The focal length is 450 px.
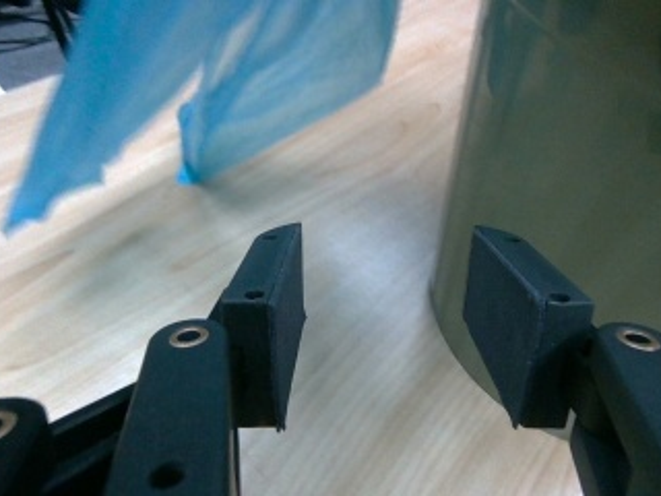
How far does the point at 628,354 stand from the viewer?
0.210 feet

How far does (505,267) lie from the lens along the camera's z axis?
0.280ft

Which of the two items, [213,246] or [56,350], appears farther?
[213,246]

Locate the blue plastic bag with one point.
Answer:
(217, 94)

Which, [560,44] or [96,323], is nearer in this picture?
[560,44]

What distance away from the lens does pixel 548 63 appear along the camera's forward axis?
121 millimetres

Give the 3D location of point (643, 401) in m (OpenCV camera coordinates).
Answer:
(0.040, 0.019, 0.055)

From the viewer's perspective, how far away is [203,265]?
0.881ft

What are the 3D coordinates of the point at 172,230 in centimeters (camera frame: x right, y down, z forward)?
(-9.9, -1.1, 28.5)

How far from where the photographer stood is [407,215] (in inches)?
11.74

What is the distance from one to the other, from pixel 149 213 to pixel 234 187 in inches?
2.26

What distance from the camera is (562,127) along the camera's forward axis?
12.6 centimetres

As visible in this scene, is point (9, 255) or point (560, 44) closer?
point (560, 44)

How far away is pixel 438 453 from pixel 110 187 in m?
0.26

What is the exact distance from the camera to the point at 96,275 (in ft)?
0.86

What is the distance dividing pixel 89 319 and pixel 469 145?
212 millimetres

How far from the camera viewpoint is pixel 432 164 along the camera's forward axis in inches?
13.10

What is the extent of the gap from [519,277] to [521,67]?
0.266ft
